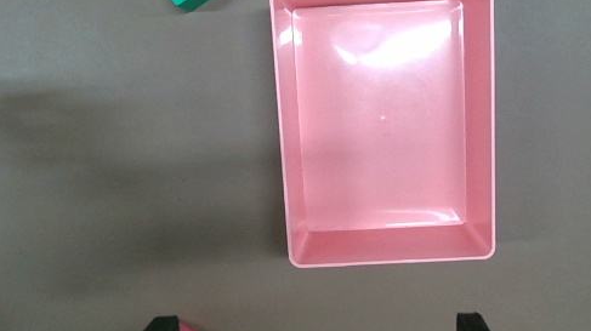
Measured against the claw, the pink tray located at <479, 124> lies right.
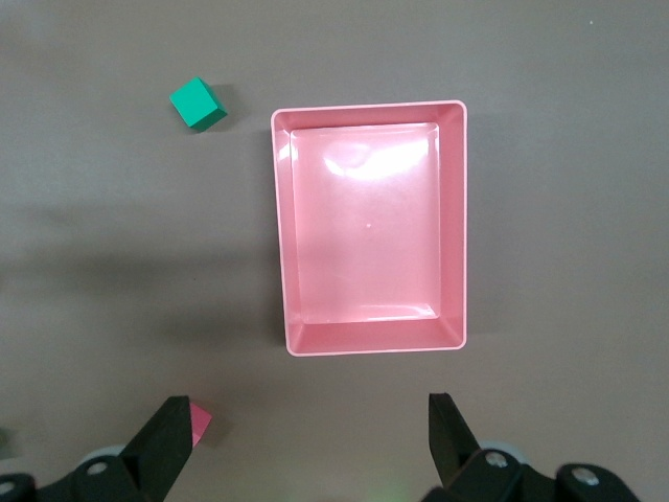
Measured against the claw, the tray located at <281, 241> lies left.
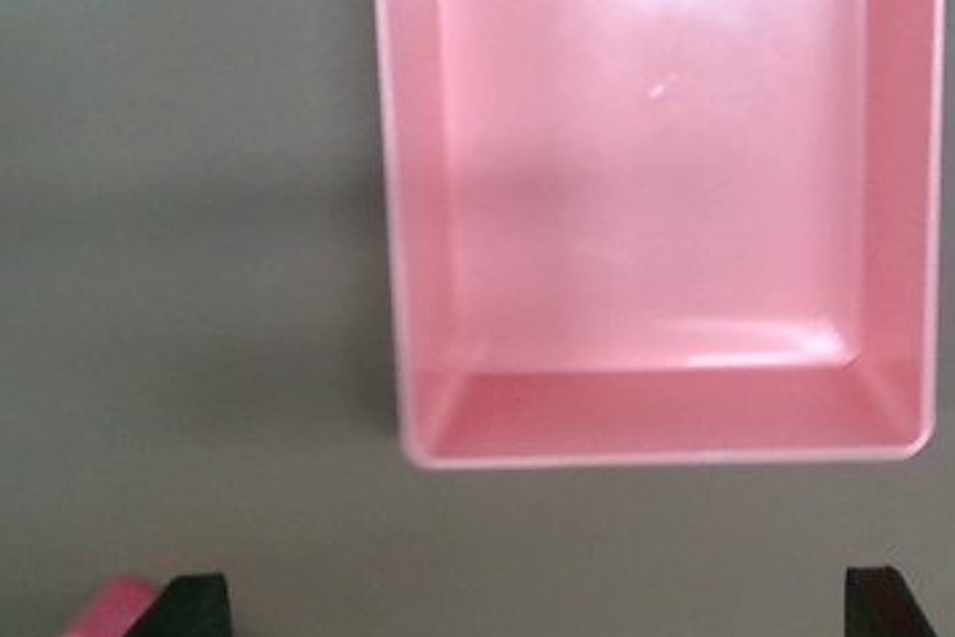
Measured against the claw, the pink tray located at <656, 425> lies right.
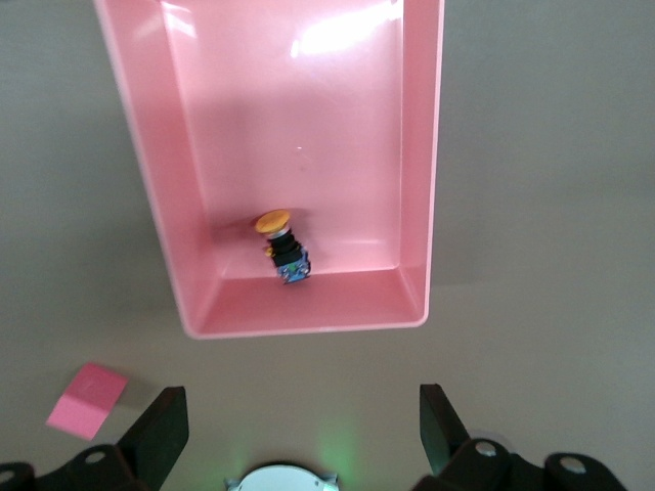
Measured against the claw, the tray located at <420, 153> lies right.
